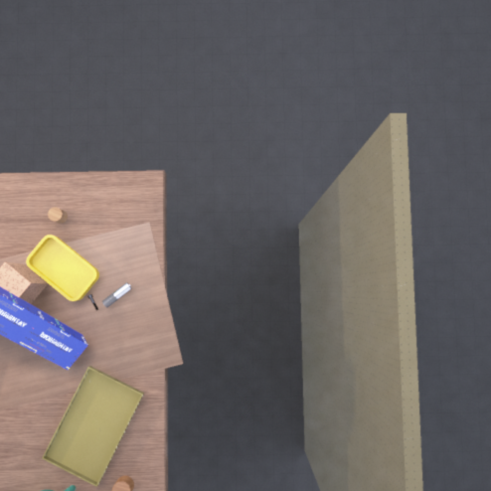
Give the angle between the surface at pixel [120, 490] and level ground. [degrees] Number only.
0
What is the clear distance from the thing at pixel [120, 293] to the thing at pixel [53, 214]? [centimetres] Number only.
14
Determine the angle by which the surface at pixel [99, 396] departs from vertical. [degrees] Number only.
90
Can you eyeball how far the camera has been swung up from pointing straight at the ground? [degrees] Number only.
5
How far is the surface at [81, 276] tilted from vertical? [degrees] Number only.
90
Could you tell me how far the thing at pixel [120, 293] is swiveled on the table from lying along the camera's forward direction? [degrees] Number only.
49
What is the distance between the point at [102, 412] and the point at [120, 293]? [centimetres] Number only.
19
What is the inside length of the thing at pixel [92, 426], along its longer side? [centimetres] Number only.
15
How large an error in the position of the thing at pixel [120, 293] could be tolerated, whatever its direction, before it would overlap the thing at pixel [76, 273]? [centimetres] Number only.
3
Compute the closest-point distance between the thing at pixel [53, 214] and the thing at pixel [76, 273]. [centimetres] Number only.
2
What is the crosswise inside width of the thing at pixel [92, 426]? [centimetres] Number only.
9
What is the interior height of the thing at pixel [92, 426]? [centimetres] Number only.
1
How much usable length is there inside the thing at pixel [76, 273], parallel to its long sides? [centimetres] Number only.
10
